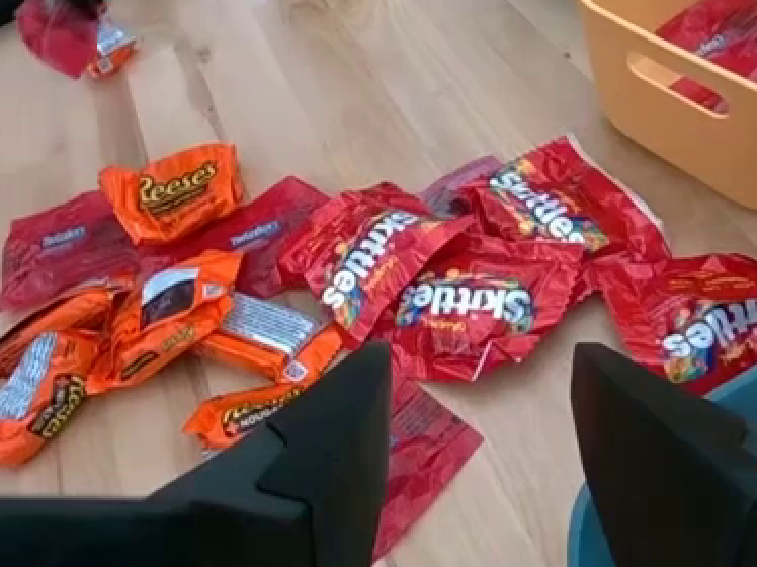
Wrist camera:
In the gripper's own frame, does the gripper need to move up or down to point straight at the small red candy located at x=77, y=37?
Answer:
Up.
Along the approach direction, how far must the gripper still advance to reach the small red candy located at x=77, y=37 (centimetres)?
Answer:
About 23.0 cm.
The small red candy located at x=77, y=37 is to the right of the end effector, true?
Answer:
No.
